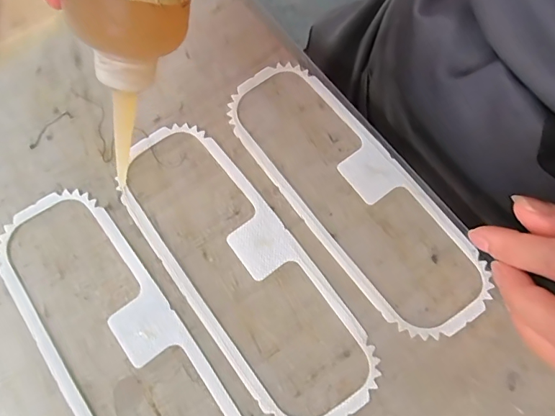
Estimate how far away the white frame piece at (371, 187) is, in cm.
25.8
